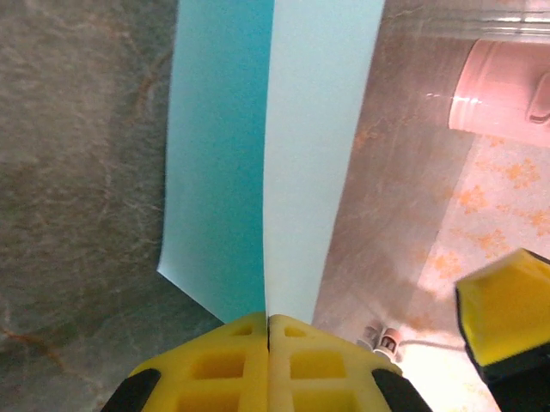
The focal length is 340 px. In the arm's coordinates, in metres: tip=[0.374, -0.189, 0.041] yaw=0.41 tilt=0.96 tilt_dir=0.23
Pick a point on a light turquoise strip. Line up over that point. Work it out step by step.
Light turquoise strip: at (212, 253)
Spot straight below the gripper: (219, 298)
Offset right in the picture ≈ 0.002 m
Offset up in the picture ≈ 0.017 m
Picture right, in the arm's axes = (cos(yaw), sin(yaw)) = (cos(0.41), sin(0.41)) = (0.917, 0.399)
Picture up, in the arm's axes = (-sin(yaw), cos(yaw)) = (-0.399, 0.917)
Move = offset right × picture right + offset up × picture up = 0.002 × (0.917, 0.399) + 0.017 × (-0.399, 0.917) = (-0.005, 0.016) m
Goal = tip + move = (0.374, -0.189) + (-0.005, 0.016) = (0.369, -0.173) m
Length of the move = √((-0.005)² + 0.016²) = 0.017 m
Lined up to begin with (within 0.02 m)? 0.017 < 0.02, so yes
